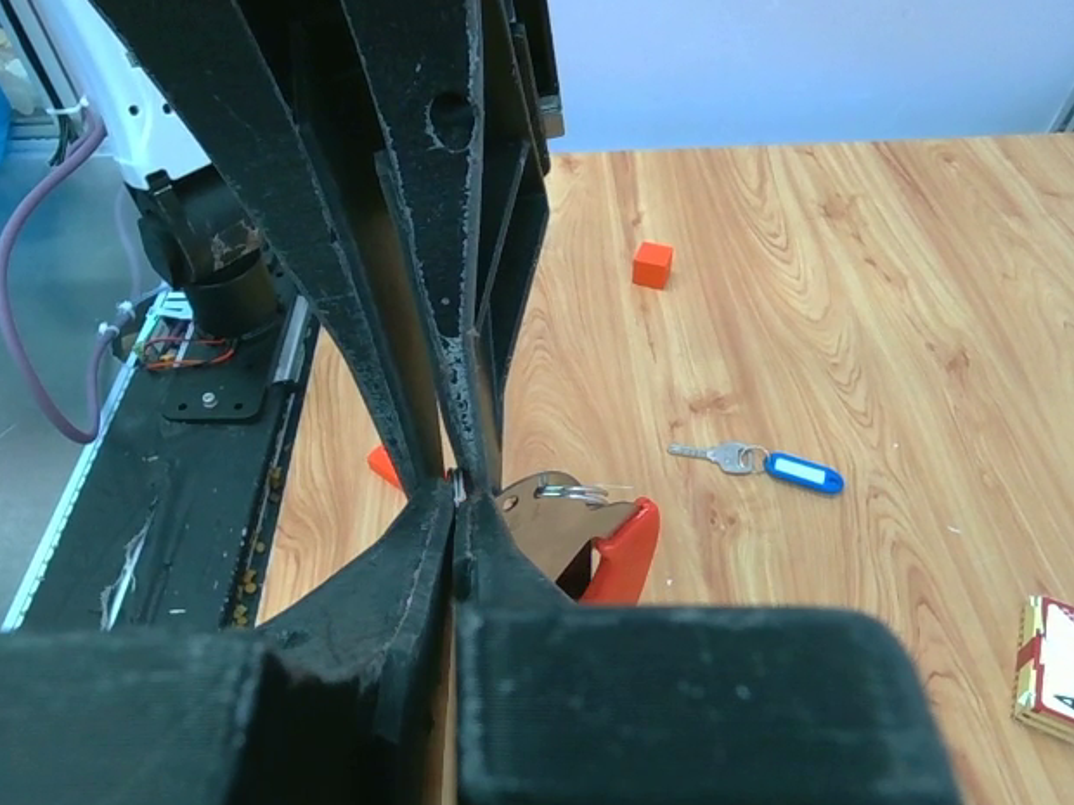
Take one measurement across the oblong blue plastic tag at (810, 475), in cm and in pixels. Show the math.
True size ≈ 4.8 cm
Edge pixels: (766, 460), (843, 486)
Size in the image = √((843 - 766)² + (486 - 460)²) = 81 px
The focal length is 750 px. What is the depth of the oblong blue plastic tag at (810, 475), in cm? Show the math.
Depth = focal length · true size / size in the image = 750 · 4.8 / 81 = 44.4 cm
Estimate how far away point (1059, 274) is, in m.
0.575
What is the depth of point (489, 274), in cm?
14.7
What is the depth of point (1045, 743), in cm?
36.2
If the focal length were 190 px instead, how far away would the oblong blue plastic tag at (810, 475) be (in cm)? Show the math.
Depth = focal length · true size / size in the image = 190 · 4.8 / 81 = 11.3 cm
